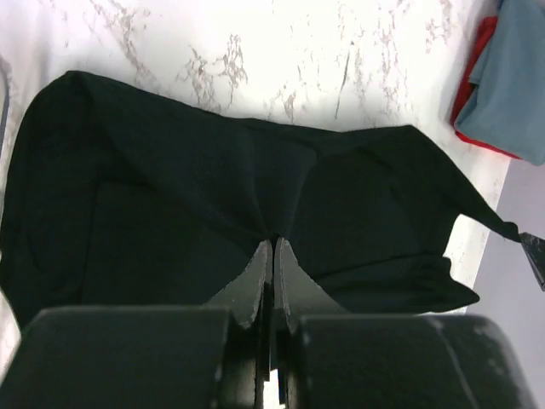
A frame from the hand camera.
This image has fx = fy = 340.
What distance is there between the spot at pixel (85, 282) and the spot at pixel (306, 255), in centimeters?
Around 26.1 cm.
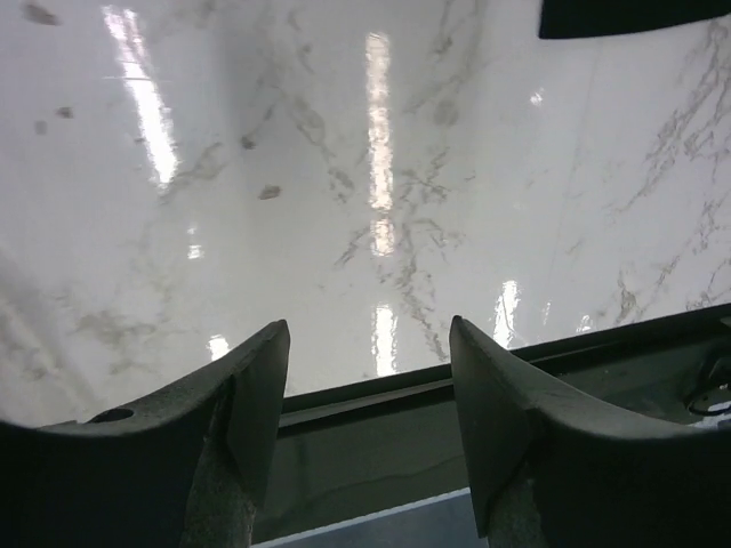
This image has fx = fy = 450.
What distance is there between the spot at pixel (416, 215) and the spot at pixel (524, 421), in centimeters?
Around 17.5 cm.
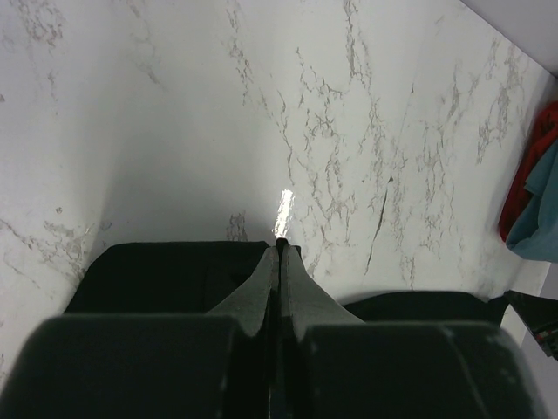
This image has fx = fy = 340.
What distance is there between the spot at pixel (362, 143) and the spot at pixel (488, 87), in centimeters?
Around 19.7 cm.
